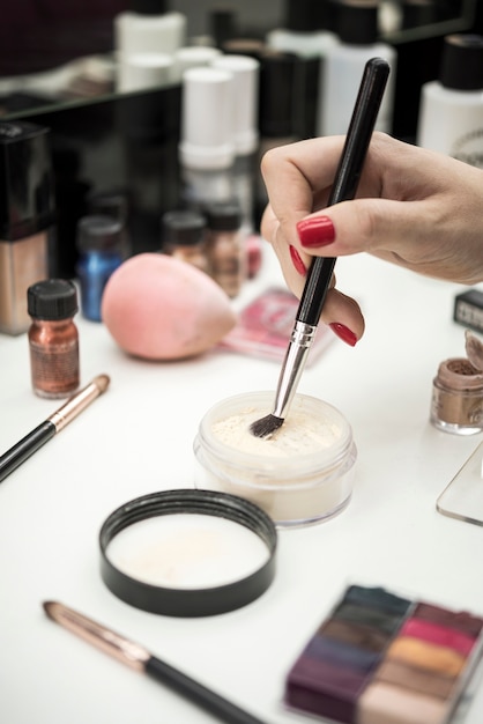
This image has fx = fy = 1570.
(1) What's the small glass pigment bottle near x=53, y=338's width (mm)? No need to be exact.
Solution: 23 millimeters.
(2) What's the black jar lid near x=192, y=593's width (mm)? No need to be exact.
Solution: 68 millimeters.
(3) What's the clear plastic powder jar near x=279, y=459's width (mm)? No need to be exact.
Solution: 68 millimeters.
(4) How long do you think the small glass pigment bottle near x=53, y=338 is (mm)? No need to be exact.
Solution: 57 millimeters.
